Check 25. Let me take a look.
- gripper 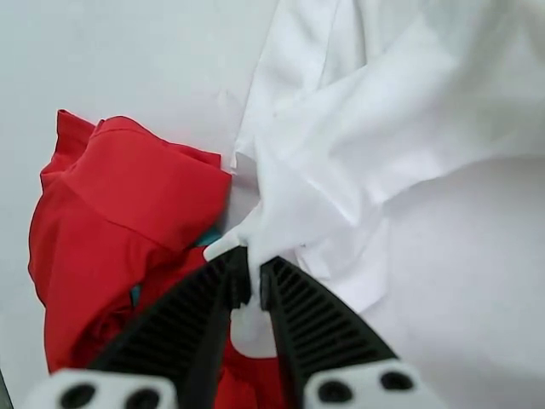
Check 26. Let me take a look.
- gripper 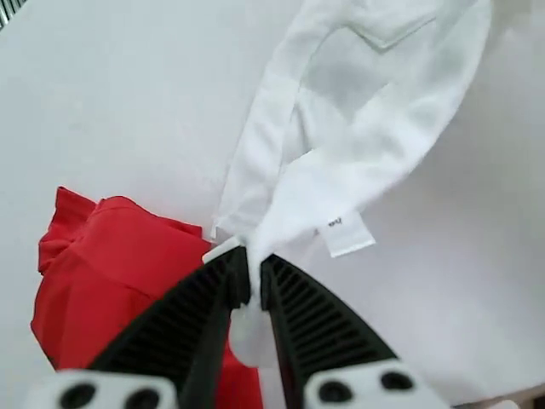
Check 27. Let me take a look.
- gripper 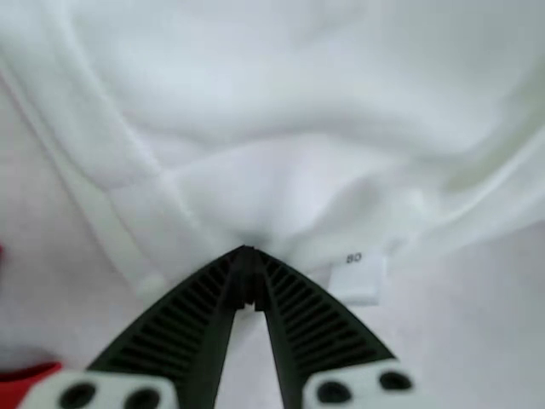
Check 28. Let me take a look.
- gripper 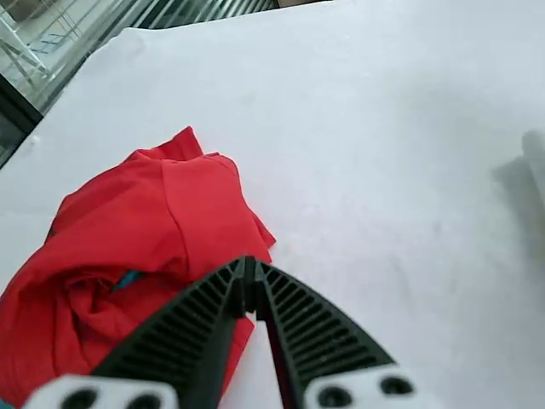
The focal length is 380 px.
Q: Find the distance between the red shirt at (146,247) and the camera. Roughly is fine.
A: 22 centimetres
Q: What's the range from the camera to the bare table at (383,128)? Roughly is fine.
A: 31 centimetres
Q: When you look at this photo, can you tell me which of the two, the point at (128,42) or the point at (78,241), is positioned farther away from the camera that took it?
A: The point at (128,42)
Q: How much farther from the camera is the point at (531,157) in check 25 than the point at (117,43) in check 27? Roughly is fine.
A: 7 centimetres
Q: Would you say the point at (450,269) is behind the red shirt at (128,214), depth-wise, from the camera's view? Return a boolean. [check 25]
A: False
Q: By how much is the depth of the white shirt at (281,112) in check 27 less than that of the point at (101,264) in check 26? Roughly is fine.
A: 18 centimetres
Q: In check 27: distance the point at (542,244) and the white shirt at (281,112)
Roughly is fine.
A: 9 centimetres
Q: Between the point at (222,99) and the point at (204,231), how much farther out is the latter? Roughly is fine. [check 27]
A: 3 centimetres
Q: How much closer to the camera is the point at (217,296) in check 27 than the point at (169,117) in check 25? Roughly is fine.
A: 16 centimetres
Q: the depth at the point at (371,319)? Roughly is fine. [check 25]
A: 21 centimetres
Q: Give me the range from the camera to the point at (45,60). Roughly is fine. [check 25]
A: 34 centimetres
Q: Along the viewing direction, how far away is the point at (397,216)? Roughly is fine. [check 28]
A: 26 centimetres
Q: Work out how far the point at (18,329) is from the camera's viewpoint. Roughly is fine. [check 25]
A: 38 centimetres
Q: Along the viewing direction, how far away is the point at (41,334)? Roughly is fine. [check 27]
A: 13 centimetres
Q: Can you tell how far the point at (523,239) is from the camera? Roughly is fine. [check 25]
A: 17 centimetres
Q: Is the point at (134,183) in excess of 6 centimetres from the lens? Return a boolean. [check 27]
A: True
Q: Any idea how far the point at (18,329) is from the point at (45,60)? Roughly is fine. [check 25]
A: 26 centimetres
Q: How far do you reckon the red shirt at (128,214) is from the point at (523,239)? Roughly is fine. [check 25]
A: 20 centimetres
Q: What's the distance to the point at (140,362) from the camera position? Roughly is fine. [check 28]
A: 8 centimetres
